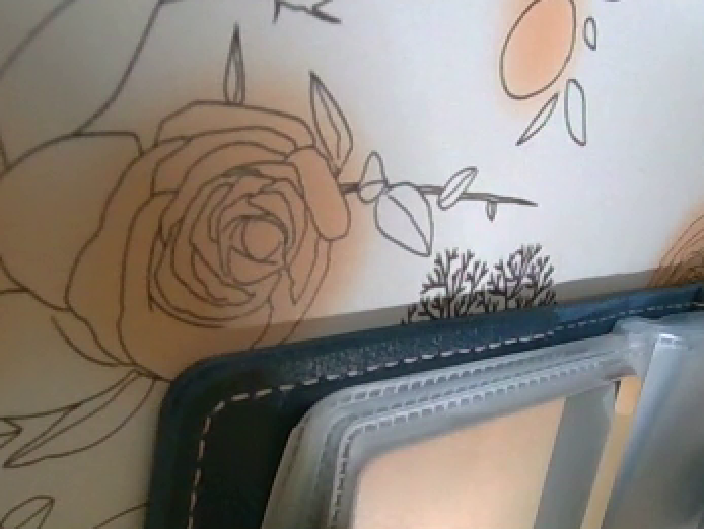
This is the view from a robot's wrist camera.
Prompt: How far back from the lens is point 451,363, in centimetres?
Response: about 9.4 centimetres

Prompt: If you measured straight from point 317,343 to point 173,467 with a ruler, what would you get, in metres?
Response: about 0.019 metres

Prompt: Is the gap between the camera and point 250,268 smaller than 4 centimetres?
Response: no

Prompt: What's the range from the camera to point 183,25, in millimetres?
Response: about 58 millimetres

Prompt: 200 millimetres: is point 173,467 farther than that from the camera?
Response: no

